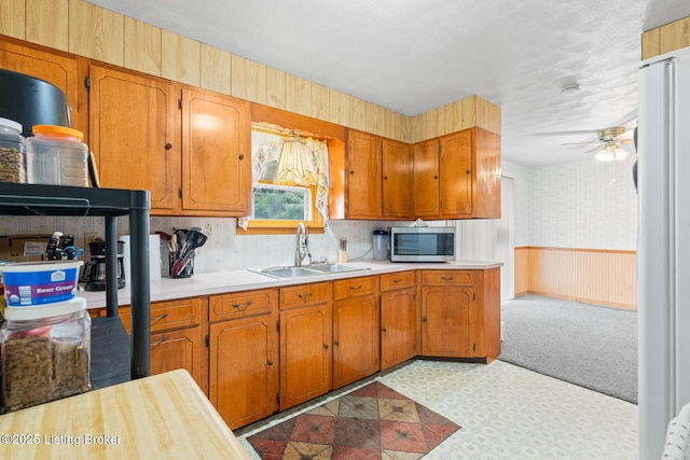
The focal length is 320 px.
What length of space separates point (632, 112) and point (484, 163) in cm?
171

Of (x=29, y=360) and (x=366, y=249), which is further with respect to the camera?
(x=366, y=249)

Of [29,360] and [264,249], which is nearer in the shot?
[29,360]

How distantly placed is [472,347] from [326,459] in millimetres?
1712

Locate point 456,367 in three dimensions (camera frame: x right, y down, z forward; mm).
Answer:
(992, 1227, 2822)

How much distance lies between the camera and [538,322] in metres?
4.16

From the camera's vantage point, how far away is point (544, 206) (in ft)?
19.0

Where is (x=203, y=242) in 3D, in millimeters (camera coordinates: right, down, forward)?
(-947, 86, 2119)

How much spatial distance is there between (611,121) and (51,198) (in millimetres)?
4628

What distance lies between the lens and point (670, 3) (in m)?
1.69

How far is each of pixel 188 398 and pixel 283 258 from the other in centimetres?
231

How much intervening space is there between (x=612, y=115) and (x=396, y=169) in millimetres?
2327

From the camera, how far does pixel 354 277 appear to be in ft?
8.11

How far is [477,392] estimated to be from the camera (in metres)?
2.39

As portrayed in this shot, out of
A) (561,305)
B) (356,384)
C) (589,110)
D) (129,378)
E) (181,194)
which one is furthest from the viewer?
(561,305)

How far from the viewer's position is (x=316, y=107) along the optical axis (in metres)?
2.69

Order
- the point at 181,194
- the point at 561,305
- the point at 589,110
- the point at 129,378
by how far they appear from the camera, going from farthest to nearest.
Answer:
1. the point at 561,305
2. the point at 589,110
3. the point at 181,194
4. the point at 129,378

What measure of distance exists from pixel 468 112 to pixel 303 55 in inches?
62.8

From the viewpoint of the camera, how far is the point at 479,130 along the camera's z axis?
9.55 feet

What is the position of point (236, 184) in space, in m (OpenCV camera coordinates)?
(-0.75, -0.31, 2.20)

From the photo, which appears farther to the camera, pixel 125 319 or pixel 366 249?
pixel 366 249

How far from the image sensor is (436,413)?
2121 millimetres

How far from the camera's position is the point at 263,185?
2742 millimetres
